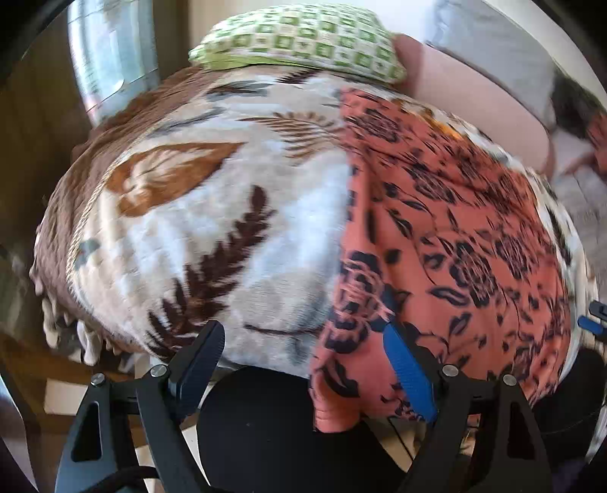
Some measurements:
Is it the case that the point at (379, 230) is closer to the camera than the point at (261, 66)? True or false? true
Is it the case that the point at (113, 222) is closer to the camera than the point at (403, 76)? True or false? true
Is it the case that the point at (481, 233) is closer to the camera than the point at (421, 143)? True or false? true
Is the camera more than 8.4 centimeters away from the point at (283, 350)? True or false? true
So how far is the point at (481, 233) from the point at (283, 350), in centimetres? 25
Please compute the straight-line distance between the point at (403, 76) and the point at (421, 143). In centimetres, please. 35
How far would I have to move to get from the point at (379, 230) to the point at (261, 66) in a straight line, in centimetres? 53
